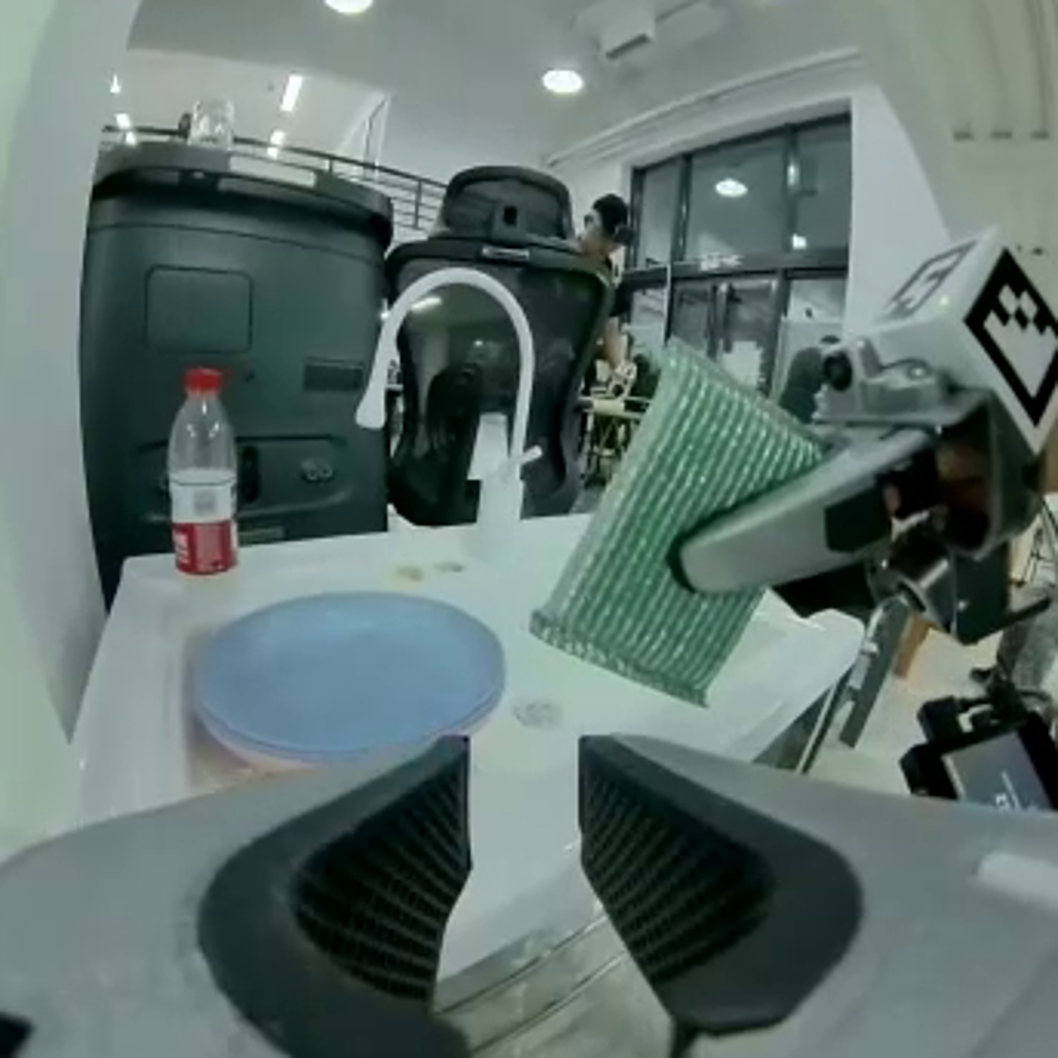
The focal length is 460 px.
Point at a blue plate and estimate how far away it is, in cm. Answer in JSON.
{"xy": [321, 678], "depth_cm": 36.8}
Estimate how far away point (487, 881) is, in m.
0.216
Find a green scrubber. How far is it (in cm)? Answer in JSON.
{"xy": [711, 444], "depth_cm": 16.5}
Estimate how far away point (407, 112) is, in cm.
490.2
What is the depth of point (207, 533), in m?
0.395
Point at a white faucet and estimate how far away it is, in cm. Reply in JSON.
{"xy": [499, 509], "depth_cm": 61.3}
